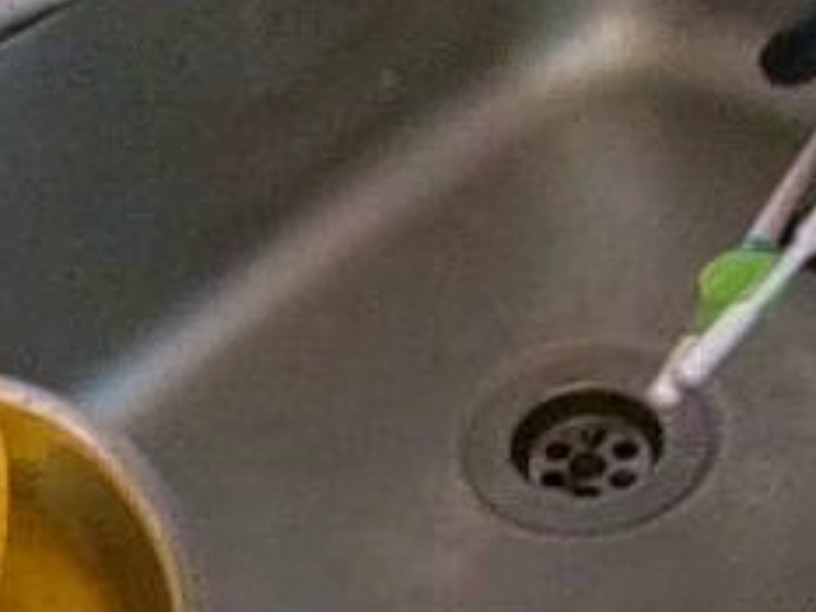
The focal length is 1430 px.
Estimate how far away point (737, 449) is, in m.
0.465
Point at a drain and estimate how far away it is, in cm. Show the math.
Location: (569, 449)
Endpoints: (464, 440), (712, 440)
Size in pixels = 712 − 464 = 248 px
Actual size ≈ 8.3 cm
Distance = focal length × actual size ÷ size in pixels = 1430 × 8.3 ÷ 248 = 47.9 cm
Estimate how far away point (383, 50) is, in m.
0.542
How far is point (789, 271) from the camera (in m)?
0.337
